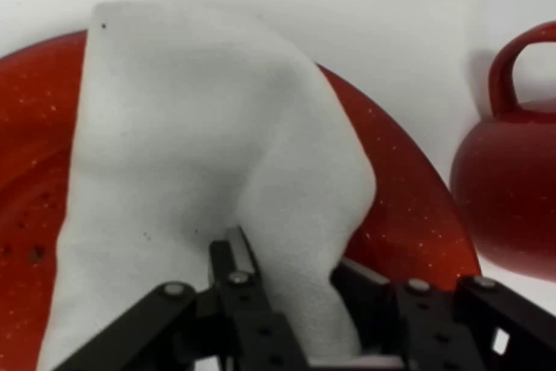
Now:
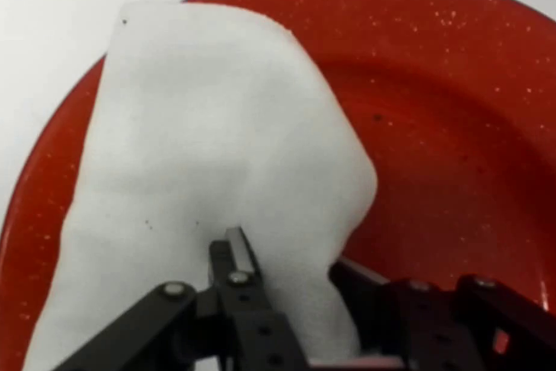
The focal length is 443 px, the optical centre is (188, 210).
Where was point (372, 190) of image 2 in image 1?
on the gripper
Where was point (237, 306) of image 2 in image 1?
on the gripper
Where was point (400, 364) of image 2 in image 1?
on the gripper
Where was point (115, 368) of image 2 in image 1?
on the gripper
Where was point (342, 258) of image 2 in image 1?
on the gripper
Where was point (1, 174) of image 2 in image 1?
out of view
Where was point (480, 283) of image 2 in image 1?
on the gripper
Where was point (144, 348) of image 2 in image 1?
on the gripper
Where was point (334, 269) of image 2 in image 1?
on the gripper
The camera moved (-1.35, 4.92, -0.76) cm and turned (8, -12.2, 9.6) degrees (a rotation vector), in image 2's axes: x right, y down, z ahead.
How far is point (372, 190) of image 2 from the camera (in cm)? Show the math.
In image 1: it moves with the camera, so can't triangulate
Depth ≈ 14.8 cm
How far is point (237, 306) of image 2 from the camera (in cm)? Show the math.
In image 1: it moves with the camera, so can't triangulate
Depth ≈ 10.9 cm
